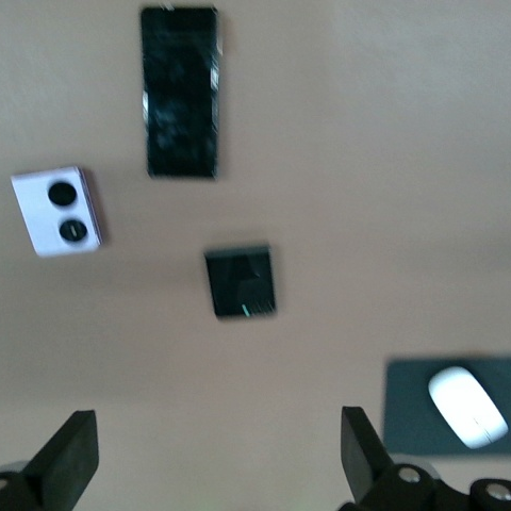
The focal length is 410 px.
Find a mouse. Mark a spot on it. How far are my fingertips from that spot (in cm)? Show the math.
Where the fingertips would meet: pixel (221, 416), depth ~ 16.4 cm
Mouse: pixel (462, 401), depth ~ 48.8 cm
Forward = object depth - fingertip depth = 48.8 - 16.4 = 32.4 cm
Right of the fingertips ~ 26.7 cm
Down from the fingertips ~ 10.7 cm
Straight-line distance = sqrt(forward**2 + right**2 + down**2) = sqrt(32.4**2 + 26.7**2 + 10.7**2) = 43.3 cm
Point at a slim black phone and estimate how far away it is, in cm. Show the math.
Location: (181, 53)
Edges: (144, 92), (217, 92)
Apparent size = 217 - 144 = 73 px
Physical size ~ 7.2 cm
Depth = focal length * physical size / apparent size = 410 * 7.2 / 73 = 40.4 cm
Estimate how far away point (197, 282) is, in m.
0.475
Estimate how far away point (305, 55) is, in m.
0.388
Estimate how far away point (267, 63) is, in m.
0.392
